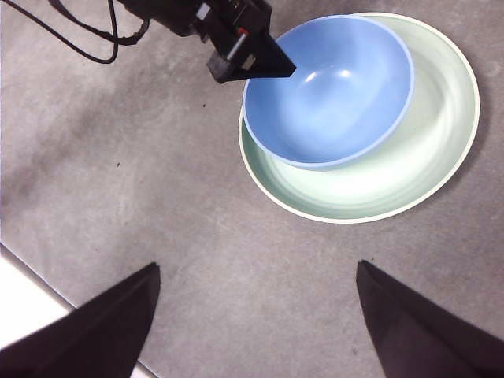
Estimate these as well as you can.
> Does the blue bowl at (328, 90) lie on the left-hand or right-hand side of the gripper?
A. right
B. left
A. right
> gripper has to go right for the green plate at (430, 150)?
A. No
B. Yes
B. Yes
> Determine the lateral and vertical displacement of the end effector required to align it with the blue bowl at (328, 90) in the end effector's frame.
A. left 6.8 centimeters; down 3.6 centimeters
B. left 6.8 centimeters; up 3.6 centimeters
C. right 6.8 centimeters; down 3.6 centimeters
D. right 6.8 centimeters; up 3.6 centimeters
D. right 6.8 centimeters; up 3.6 centimeters
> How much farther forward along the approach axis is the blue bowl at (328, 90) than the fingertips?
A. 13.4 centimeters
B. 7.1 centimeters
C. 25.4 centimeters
C. 25.4 centimeters
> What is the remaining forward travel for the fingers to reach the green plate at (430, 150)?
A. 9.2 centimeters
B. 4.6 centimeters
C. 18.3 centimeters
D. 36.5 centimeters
C. 18.3 centimeters
